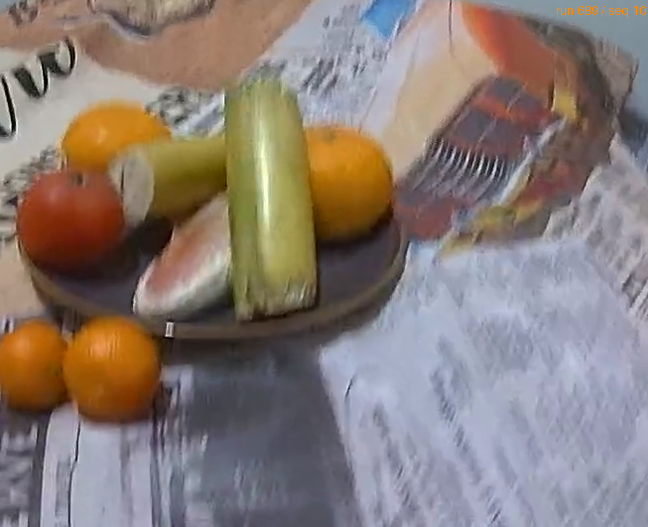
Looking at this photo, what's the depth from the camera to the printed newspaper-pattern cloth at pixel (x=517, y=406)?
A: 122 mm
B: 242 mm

B

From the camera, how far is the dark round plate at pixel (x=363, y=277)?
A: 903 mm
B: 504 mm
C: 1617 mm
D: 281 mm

D

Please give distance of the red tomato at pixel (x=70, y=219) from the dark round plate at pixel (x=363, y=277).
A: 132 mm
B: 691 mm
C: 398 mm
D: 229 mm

A

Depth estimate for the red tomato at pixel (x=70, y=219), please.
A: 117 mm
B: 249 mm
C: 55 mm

B

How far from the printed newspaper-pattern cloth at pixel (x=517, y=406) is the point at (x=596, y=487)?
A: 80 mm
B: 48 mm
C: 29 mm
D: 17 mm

B

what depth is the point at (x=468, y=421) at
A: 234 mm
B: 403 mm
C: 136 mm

A

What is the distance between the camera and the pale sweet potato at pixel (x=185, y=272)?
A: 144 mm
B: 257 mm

B

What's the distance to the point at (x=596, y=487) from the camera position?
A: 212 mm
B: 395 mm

A

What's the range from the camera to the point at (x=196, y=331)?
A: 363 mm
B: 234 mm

B

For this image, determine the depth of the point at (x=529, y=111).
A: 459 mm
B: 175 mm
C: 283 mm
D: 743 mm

A

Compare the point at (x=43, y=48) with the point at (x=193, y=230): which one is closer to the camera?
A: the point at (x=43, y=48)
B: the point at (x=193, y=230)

B

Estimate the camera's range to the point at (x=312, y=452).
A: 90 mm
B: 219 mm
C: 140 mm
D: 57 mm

B

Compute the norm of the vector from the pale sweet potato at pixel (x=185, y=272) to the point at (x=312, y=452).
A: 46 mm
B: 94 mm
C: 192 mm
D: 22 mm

B

